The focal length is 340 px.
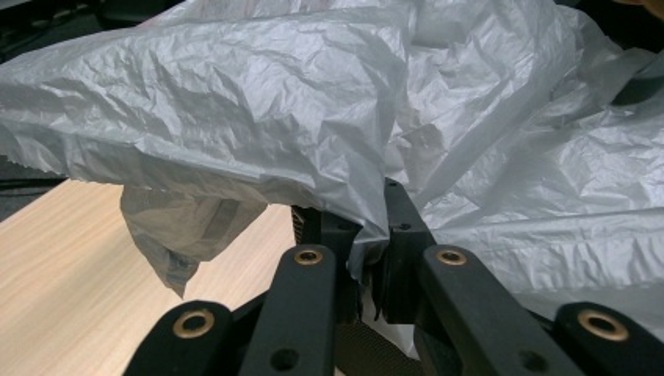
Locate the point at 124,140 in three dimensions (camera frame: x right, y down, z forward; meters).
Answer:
(-0.056, -0.013, 0.091)

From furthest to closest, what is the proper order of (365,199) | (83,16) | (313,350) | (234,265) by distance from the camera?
(83,16), (234,265), (365,199), (313,350)

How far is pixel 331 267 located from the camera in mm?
69

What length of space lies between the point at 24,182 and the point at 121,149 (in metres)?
1.53

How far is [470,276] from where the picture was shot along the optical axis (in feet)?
0.22

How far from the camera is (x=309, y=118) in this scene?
91mm

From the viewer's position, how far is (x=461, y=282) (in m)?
0.07

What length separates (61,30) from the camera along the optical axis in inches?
71.80

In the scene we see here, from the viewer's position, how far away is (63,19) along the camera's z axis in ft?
6.13

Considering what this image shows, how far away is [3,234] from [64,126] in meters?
0.45

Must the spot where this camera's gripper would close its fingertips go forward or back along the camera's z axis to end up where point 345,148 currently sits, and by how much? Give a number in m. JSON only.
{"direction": "back", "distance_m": 0.022}

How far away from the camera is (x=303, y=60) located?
100mm

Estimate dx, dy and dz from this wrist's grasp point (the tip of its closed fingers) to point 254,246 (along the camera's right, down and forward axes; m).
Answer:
(-0.102, 0.063, 0.294)

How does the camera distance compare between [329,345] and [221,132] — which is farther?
[221,132]

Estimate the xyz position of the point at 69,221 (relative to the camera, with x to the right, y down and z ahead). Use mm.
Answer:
(-324, 41, 416)

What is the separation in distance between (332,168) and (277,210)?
36.2 centimetres

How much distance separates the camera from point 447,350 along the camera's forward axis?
0.07 meters

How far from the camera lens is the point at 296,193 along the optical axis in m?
0.09

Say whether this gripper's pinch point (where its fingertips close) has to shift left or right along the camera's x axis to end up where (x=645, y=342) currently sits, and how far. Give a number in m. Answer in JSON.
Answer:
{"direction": "right", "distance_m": 0.040}

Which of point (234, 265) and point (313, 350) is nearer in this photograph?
point (313, 350)

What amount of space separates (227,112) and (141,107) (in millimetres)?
25

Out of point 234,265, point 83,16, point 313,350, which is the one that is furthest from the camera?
point 83,16

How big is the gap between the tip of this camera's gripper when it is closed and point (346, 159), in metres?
0.03

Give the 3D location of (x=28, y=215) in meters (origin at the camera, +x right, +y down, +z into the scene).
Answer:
(-0.377, 0.034, 0.420)

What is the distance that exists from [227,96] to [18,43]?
238.7 cm

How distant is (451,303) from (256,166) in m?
0.06

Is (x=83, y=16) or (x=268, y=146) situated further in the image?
(x=83, y=16)
